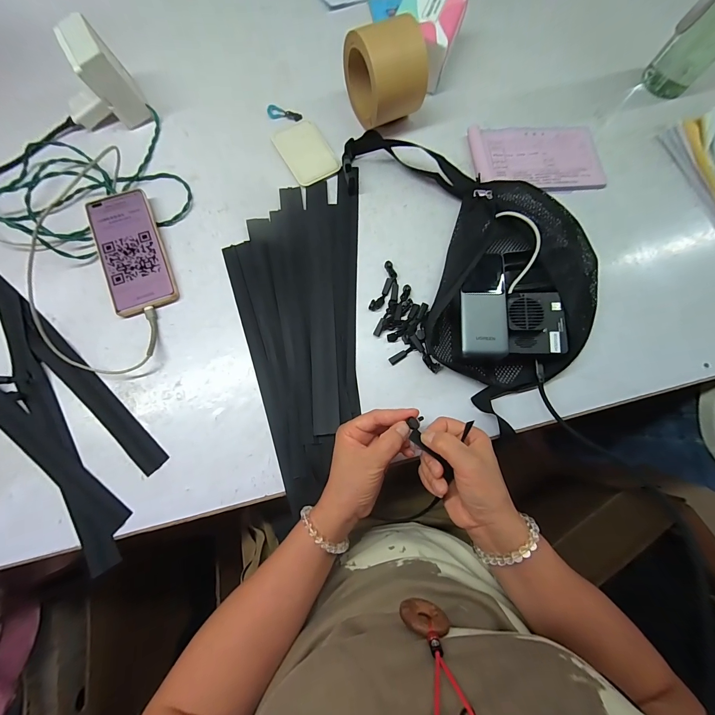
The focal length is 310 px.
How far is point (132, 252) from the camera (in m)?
0.408
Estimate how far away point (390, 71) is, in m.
0.389
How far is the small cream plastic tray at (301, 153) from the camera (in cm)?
45.7
